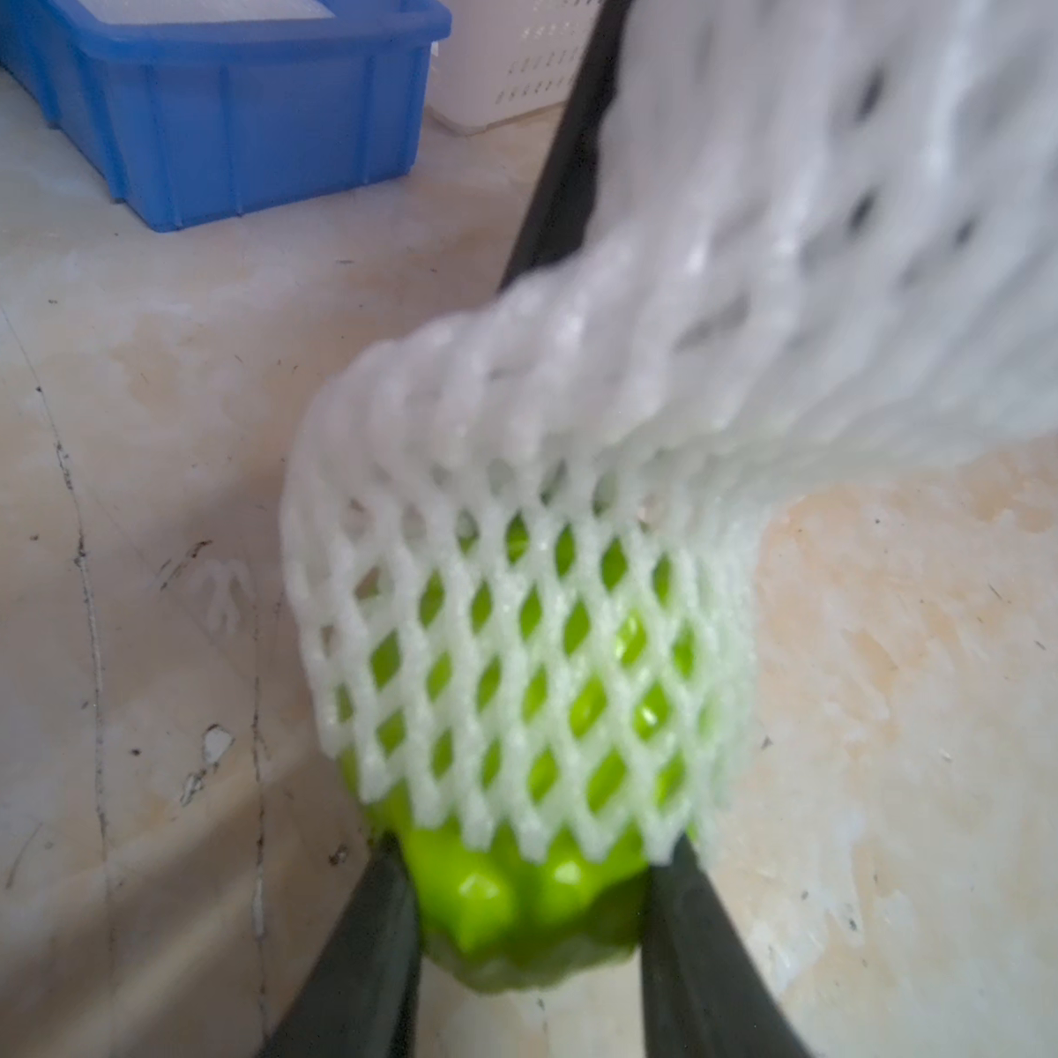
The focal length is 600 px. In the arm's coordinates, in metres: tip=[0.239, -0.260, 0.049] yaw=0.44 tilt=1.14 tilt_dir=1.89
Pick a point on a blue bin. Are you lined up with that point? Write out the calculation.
Blue bin: at (220, 119)
Spot straight below the gripper: (478, 898)
Offset right in the picture ~ -0.103 m
Offset up in the picture ~ 0.199 m
Picture right, in the arm's axes = (cos(yaw), sin(yaw)) = (cos(0.44), sin(0.44)) = (0.905, 0.426)
Picture up, in the arm's axes = (-sin(yaw), cos(yaw)) = (-0.426, 0.905)
Move = offset right * picture right + offset up * picture up = -0.103 * (0.905, 0.426) + 0.199 * (-0.426, 0.905) = (-0.178, 0.136) m
New position = tip + move = (0.239, -0.260) + (-0.178, 0.136) = (0.061, -0.124) m
Length of the move = sqrt((-0.178)**2 + 0.136**2) = 0.224 m
Lined up (within 0.02 m)? 0.224 >= 0.02, so no
